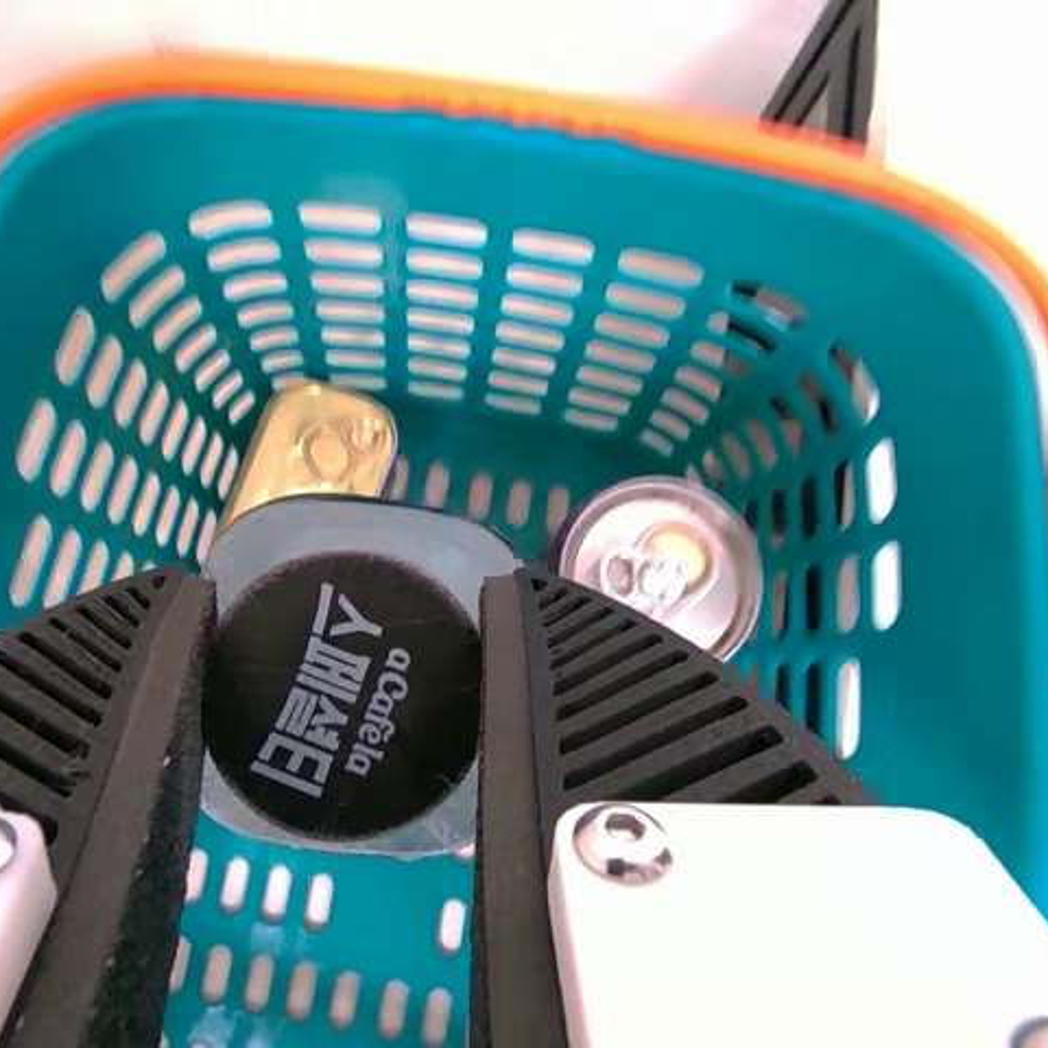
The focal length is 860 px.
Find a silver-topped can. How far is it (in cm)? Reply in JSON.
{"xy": [664, 564], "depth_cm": 22.7}
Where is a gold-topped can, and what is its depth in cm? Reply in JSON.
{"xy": [317, 446], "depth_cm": 34.4}
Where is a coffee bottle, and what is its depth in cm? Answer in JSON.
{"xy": [343, 697], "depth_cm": 11.2}
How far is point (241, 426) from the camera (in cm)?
36.1
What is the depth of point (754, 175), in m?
0.222
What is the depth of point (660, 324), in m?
0.288
